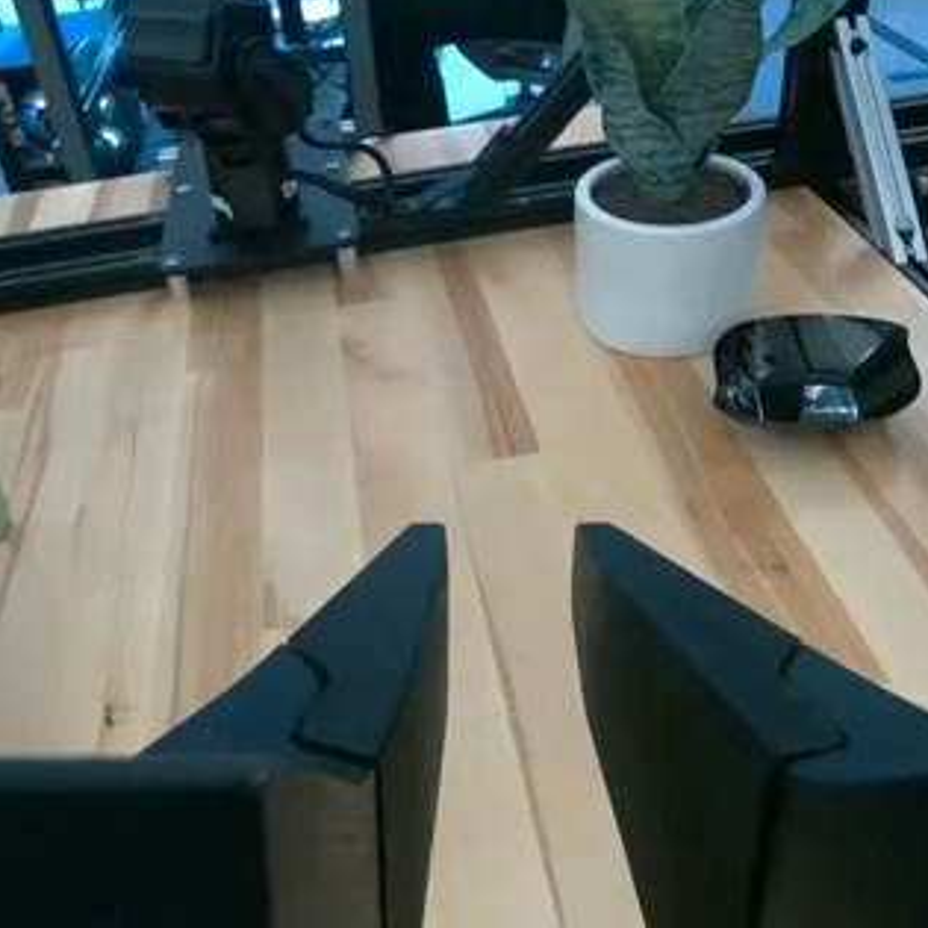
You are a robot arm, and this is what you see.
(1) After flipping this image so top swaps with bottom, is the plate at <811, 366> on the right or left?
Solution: Right.
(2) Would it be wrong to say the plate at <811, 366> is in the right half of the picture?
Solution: No.
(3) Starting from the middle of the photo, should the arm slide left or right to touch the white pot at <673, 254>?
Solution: Right.
